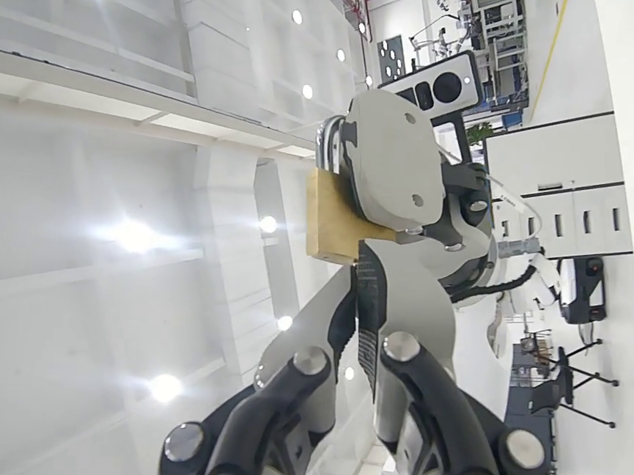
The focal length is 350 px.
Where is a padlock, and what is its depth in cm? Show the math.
Location: (329, 216)
Opposite edges: (307, 255), (350, 208)
Apparent size = sqrt((350 - 307)^2 + (255 - 208)^2) = 64 px
True size: about 3.0 cm
Depth = focal length * true size / apparent size = 350 * 3.0 / 64 = 16.4 cm
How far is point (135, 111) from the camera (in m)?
2.90
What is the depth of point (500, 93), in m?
6.24
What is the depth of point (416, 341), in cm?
9.8
